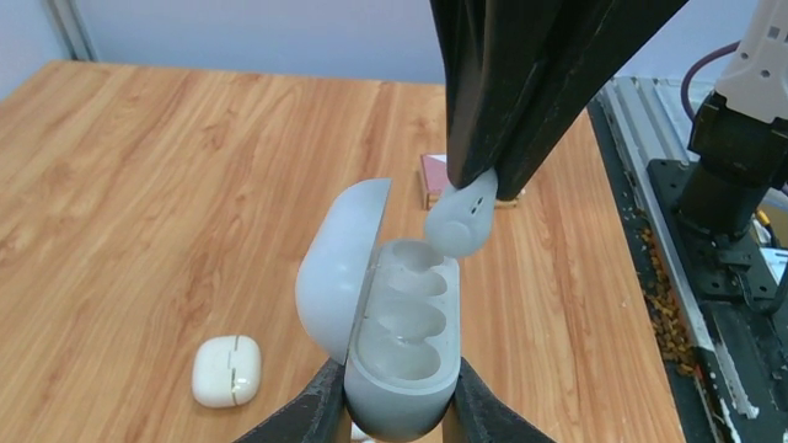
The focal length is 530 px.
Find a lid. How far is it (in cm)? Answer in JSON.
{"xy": [332, 271], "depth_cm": 10.6}
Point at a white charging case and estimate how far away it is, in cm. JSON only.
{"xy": [408, 323], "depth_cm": 12.4}
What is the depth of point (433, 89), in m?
0.683
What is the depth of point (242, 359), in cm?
36.4
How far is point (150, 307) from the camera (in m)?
0.423
